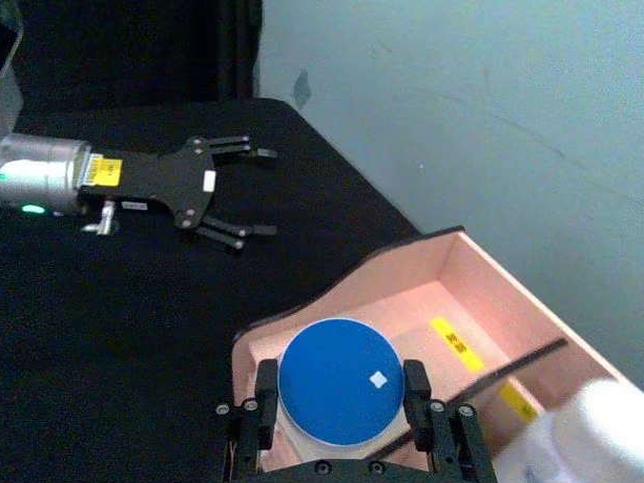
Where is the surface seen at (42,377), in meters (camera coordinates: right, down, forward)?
(-0.226, 0.110, 0.330)

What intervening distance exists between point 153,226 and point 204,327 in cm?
16.3

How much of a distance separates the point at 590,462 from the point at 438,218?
385 mm

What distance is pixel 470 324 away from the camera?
12.69 inches

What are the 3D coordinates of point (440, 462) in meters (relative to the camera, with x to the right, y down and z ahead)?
(0.035, 0.065, 0.120)

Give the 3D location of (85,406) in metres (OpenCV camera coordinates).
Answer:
(-0.183, 0.128, 0.317)

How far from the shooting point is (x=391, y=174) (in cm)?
58.4

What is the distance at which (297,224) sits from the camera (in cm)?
52.7

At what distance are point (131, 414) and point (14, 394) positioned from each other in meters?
0.093

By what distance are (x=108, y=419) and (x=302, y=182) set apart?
0.389 metres

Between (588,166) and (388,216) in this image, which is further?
(388,216)

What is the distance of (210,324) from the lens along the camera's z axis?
1.284 feet

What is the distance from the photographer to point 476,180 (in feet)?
1.474

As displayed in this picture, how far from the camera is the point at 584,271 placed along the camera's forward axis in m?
0.365

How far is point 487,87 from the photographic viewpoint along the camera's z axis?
408 millimetres

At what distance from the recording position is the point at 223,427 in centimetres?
12.9

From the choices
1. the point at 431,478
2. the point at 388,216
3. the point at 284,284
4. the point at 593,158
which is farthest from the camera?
the point at 388,216

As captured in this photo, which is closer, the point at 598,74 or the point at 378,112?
the point at 598,74

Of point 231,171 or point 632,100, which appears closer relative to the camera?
point 632,100

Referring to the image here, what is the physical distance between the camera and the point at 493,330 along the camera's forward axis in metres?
0.311

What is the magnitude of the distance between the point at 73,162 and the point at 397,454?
0.293 meters

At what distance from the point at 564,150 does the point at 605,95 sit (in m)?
0.053

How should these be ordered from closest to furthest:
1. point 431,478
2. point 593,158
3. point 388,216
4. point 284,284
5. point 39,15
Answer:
point 431,478 < point 593,158 < point 284,284 < point 388,216 < point 39,15
